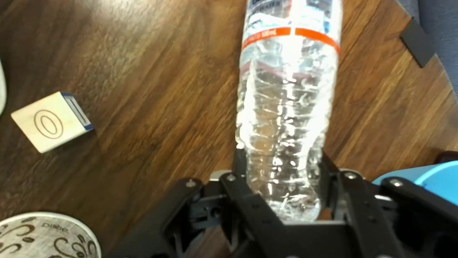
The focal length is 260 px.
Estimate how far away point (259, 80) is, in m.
0.156
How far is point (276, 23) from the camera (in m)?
0.151
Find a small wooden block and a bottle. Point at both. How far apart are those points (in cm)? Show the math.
Small wooden block: pixel (51, 121), depth ≈ 16.4 cm
Bottle: pixel (293, 27), depth ≈ 14.9 cm
Gap in the image plane ≈ 15.7 cm
Depth gap = 16.4 − 14.9 = 1.5 cm
Straight-line distance = √(gap in the image plane² + depth gap²) = √(15.7² + 1.5²) = 15.8 cm
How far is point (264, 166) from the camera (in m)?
0.155
